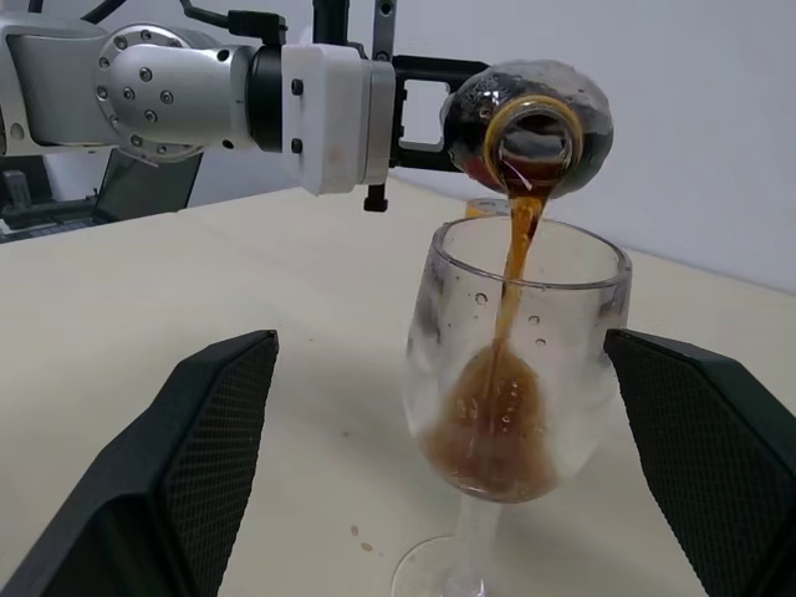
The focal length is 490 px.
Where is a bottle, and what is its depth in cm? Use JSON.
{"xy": [560, 118], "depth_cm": 14.3}
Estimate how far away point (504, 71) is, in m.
0.156
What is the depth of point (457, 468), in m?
0.161
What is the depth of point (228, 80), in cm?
21.2
